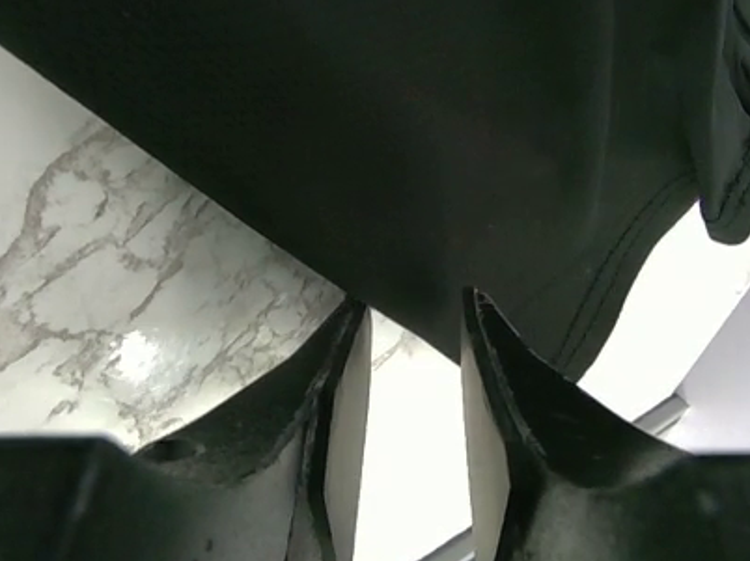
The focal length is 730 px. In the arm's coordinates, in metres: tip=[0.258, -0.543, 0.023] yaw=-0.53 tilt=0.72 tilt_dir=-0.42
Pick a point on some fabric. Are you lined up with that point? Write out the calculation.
Fabric: pixel (458, 25)
Going straight down, the gripper lands at: (404, 310)
Offset right in the picture ≈ 0.013 m
Offset up in the picture ≈ 0.060 m
Picture right, in the arm's axes = (cos(yaw), sin(yaw)) = (cos(-0.53), sin(-0.53)) = (0.863, -0.506)
Picture up, in the arm's axes = (-sin(yaw), cos(yaw)) = (0.506, 0.863)
Move = offset right × picture right + offset up × picture up = 0.013 × (0.863, -0.506) + 0.060 × (0.506, 0.863) = (0.042, 0.045) m
Goal = tip + move = (0.258, -0.543) + (0.042, 0.045) = (0.300, -0.498) m
Length of the move = √(0.042² + 0.045²) = 0.062 m
Lined up (within 0.02 m)? 0.062 ≥ 0.02, so no
